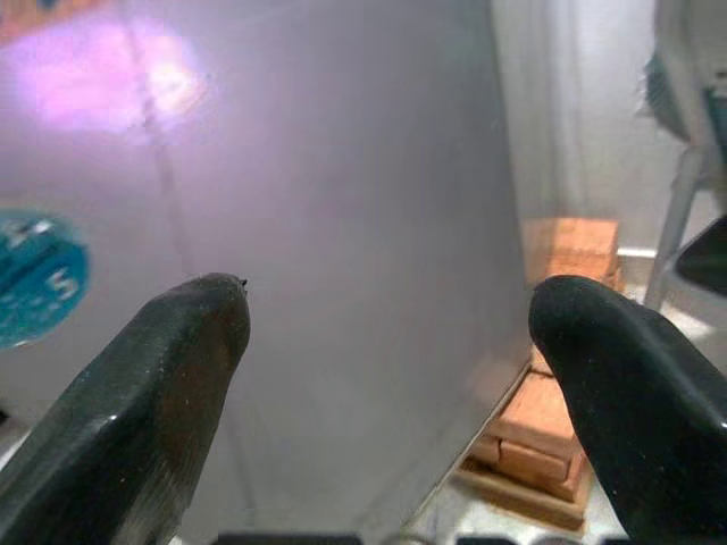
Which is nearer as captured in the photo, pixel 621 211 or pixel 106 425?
pixel 106 425

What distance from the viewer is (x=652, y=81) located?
20.57 inches

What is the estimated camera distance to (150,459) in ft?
0.207

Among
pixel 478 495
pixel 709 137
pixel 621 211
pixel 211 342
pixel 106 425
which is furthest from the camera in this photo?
pixel 621 211

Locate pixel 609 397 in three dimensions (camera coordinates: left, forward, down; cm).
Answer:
(-4.1, 7.7, 2.1)

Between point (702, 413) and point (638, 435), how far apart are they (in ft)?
0.043

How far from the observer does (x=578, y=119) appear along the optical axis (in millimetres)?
847

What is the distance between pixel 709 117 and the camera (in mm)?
475

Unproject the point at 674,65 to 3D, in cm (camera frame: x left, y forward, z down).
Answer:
(-31.9, 47.2, -21.3)

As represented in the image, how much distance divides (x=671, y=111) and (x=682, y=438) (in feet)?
1.907

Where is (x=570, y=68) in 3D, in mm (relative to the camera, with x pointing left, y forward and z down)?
(-364, 811, -359)

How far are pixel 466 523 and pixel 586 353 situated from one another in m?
0.794

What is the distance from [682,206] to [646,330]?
58.5 cm

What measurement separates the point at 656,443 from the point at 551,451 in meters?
0.688

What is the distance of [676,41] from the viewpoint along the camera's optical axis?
1.485ft

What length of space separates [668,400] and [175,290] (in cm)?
8.1

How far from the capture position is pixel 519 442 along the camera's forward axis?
2.274 ft

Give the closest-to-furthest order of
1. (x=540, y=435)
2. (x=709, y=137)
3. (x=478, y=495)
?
1. (x=709, y=137)
2. (x=540, y=435)
3. (x=478, y=495)

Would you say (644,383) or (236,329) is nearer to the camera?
(644,383)

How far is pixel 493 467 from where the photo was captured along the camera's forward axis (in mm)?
759

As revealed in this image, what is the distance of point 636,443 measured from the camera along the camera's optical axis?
0.070 m

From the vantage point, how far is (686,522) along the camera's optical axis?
62 mm

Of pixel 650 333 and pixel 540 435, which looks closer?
pixel 650 333
